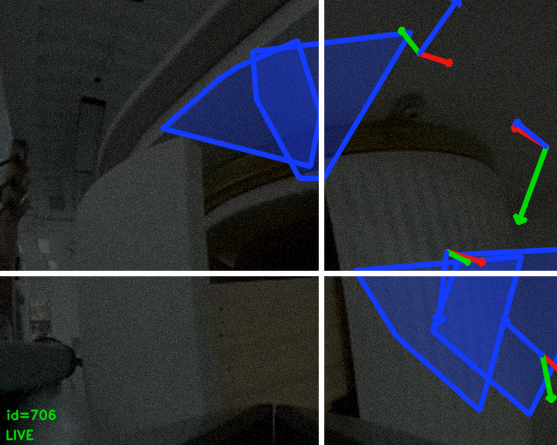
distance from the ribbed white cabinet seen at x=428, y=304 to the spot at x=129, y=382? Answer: Looks like 17.4 centimeters.
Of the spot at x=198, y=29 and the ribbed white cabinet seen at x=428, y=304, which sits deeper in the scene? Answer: That's the ribbed white cabinet seen at x=428, y=304.
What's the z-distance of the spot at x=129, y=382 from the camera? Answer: Approximately 11.5 centimeters.
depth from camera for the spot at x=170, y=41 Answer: Roughly 203.3 centimeters.
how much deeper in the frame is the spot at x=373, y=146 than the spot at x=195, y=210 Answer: 6.6 centimeters.
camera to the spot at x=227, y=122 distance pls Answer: Maybe 18.1 centimeters.
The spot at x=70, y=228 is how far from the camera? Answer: I'd estimate 435.1 centimeters.
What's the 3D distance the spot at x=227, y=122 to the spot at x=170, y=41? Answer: About 242.3 centimeters apart.
